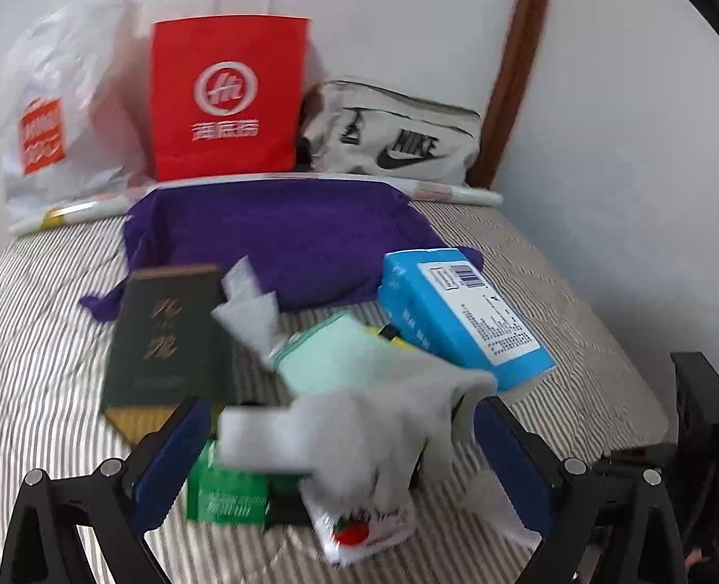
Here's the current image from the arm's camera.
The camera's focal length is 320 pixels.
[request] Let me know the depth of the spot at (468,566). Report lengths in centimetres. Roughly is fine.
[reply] 15 cm
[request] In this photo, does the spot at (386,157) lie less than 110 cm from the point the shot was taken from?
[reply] yes
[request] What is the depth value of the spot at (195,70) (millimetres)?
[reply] 322 mm
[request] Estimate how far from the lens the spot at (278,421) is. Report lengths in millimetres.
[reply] 132 mm
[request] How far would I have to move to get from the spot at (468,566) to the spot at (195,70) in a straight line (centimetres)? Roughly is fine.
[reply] 60 cm
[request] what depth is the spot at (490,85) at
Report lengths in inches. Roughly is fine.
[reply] 24 in
